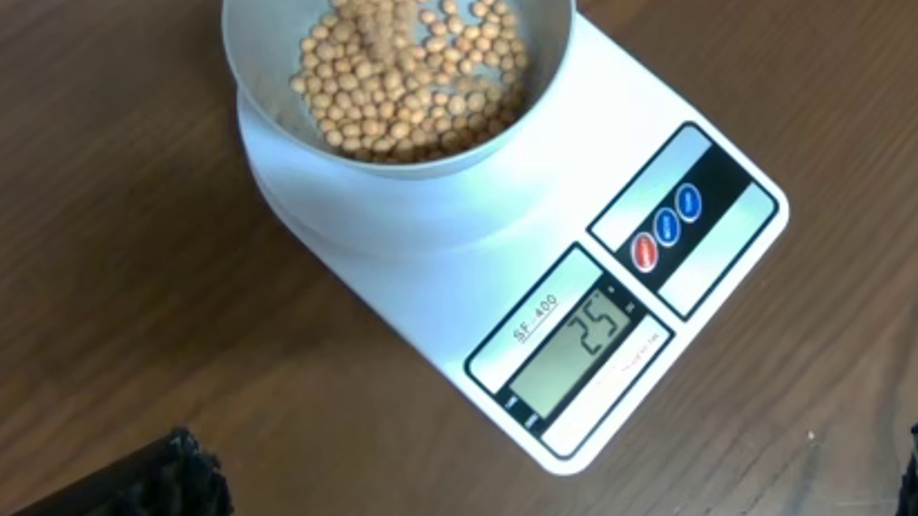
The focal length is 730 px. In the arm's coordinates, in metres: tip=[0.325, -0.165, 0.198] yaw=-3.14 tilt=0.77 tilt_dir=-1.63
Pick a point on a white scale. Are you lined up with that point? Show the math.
White scale: at (550, 262)
Spot straight below the gripper: (526, 465)
Gap right in the image ~ 0.007 m
Gap up in the image ~ 0.078 m
Image right, in the arm's axes = (cos(yaw), sin(yaw)) = (cos(-3.14), sin(-3.14)) = (-1.000, -0.002)
Image up, in the arm's axes = (-sin(yaw), cos(yaw)) = (0.002, -1.000)
Move = gap right * image right + gap up * image up = 0.007 * (-1.000, -0.002) + 0.078 * (0.002, -1.000) = (-0.007, -0.078) m
Target = tip + move = (0.325, -0.165) + (-0.007, -0.078) = (0.318, -0.243) m
Length of the move = sqrt((-0.007)**2 + (-0.078)**2) = 0.078 m
Lined up (within 0.02 m)? 0.078 >= 0.02, so no
